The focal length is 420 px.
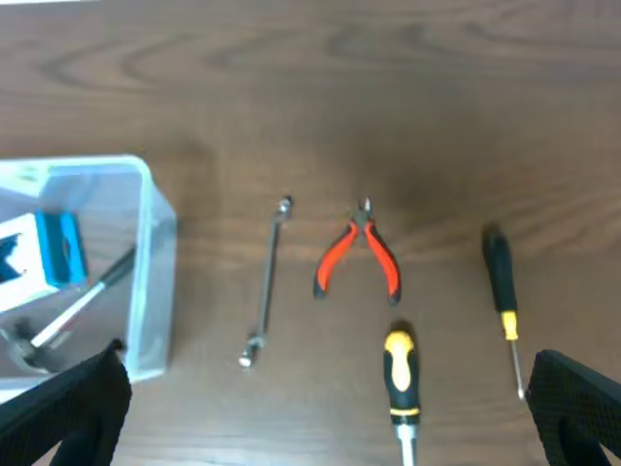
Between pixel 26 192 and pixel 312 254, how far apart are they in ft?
0.88

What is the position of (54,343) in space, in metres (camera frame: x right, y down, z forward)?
(-0.241, 0.104, 0.403)

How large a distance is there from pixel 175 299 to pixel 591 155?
1.482 ft

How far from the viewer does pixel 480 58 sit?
18.61 inches

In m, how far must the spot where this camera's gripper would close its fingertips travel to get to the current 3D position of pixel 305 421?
0.30

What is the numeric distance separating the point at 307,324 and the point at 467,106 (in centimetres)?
29.2

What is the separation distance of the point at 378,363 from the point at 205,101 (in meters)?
0.34

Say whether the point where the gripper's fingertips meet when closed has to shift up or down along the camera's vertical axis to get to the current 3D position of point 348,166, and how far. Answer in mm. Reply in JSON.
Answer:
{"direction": "up", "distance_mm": 105}

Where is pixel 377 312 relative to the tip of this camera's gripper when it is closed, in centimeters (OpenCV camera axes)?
(6.0, 4.0, 30.0)

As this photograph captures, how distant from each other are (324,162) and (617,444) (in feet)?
1.30

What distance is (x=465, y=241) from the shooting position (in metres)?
0.41

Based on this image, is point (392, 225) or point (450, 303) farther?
point (392, 225)

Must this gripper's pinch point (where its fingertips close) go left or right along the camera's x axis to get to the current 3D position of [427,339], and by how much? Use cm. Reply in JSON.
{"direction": "right", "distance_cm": 10.5}

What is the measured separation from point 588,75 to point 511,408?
1.218ft

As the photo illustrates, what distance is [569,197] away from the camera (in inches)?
16.40

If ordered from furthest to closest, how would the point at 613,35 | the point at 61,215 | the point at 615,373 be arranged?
the point at 613,35 → the point at 61,215 → the point at 615,373

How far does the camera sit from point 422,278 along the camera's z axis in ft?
1.32

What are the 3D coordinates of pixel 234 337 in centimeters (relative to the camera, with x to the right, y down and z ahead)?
(-7.0, 9.7, 39.6)

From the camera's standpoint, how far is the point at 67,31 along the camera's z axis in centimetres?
51.9

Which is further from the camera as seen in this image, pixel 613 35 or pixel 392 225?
pixel 613 35

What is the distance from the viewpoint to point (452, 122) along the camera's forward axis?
45.1 centimetres

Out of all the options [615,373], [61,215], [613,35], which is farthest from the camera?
[613,35]

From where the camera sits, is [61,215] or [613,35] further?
[613,35]

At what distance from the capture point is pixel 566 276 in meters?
0.39

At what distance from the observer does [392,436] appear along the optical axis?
1.187ft

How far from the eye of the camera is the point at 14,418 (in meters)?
0.07

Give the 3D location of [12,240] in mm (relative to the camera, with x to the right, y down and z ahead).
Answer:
(-284, 7, 408)
